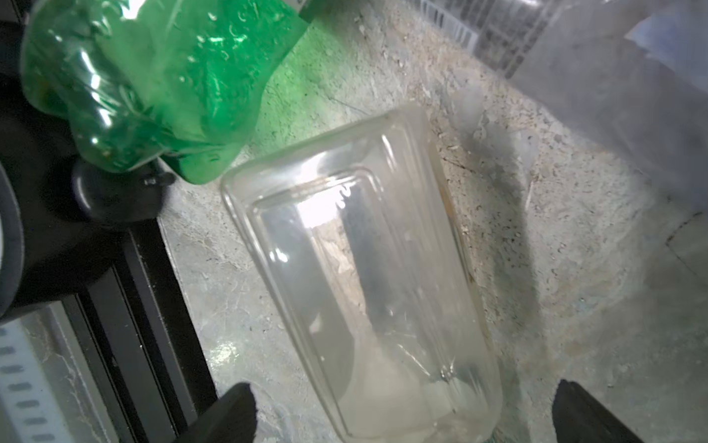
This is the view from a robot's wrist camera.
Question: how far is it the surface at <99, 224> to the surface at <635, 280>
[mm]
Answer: Straight line: 230 millimetres.

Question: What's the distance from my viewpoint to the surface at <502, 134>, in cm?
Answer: 12.4 centimetres from the camera.

